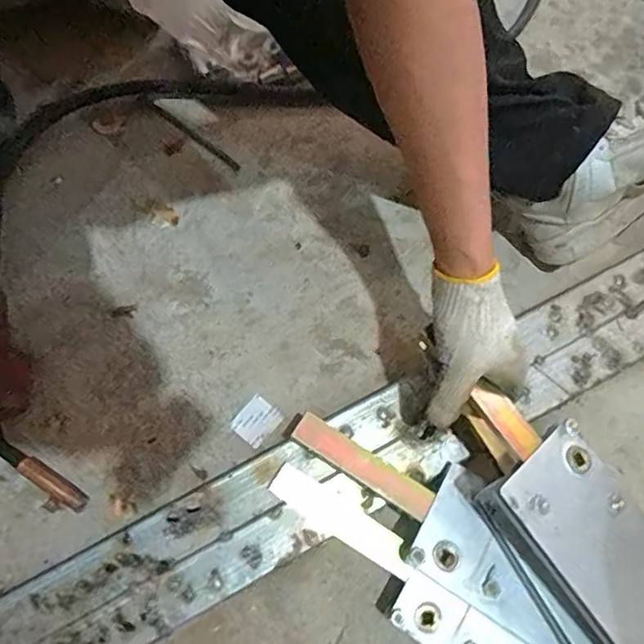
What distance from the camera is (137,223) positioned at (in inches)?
25.23

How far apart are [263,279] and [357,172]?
0.179 metres

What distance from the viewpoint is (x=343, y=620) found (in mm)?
522

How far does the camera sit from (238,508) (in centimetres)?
52.1

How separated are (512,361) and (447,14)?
262mm

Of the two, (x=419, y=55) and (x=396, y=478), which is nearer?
(x=419, y=55)

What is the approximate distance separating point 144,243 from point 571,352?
0.488m

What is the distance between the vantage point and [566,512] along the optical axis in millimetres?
441

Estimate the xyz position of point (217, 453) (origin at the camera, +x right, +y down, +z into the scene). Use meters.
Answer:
(-0.108, 0.137, 0.566)

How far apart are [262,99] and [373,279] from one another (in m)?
0.269

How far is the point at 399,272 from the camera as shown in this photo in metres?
0.633

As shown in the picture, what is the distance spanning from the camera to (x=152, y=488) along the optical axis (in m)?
0.555

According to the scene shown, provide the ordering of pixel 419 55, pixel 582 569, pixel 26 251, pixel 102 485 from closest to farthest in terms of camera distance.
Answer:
pixel 419 55, pixel 582 569, pixel 102 485, pixel 26 251

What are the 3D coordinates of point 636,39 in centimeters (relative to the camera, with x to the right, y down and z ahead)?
(42.5, -38.2, 73.8)

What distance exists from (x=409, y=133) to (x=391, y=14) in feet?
0.260

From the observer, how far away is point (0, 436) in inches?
21.98

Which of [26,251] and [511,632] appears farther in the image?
[26,251]

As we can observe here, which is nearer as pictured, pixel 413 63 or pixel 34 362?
pixel 413 63

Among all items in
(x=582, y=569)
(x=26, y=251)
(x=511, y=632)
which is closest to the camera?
(x=582, y=569)

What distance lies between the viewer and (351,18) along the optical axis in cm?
37.7

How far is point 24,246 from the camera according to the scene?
620mm

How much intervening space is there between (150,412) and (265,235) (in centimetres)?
23.5

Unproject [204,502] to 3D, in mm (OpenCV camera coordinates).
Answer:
(-113, 173, 524)
